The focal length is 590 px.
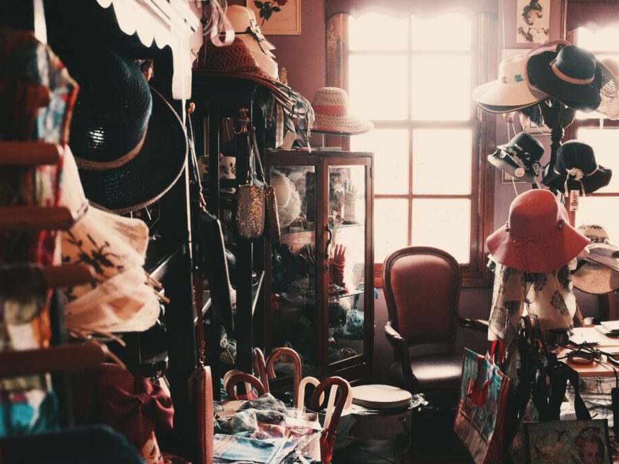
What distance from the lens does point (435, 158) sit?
3.99 metres

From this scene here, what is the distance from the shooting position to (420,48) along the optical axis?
12.9ft

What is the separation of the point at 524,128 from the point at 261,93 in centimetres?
194

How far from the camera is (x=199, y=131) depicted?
98.3 inches

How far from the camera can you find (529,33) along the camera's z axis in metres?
3.82

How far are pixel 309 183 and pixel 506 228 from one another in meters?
1.09

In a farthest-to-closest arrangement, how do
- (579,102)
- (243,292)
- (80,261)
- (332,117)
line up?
(332,117) → (579,102) → (243,292) → (80,261)

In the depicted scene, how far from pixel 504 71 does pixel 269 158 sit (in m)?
1.34

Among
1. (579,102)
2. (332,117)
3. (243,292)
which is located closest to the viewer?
(243,292)

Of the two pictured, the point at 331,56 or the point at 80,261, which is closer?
the point at 80,261

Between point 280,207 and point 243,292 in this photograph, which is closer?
point 243,292

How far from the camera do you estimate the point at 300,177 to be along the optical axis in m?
3.18

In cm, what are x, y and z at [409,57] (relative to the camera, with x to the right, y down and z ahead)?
(66, -115, 393)

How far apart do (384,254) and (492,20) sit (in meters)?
1.66

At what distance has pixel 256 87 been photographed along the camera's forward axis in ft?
6.73

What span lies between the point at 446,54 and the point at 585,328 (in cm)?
195

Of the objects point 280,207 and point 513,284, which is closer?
point 513,284

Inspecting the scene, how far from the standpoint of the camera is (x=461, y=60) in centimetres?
392

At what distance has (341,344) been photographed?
11.6 ft

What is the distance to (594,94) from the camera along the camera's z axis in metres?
2.88

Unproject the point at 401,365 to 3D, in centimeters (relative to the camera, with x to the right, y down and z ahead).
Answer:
(53, 77, 345)

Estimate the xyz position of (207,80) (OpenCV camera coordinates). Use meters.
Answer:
(-0.34, -0.50, 1.96)

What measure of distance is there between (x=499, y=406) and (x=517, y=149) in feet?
4.38
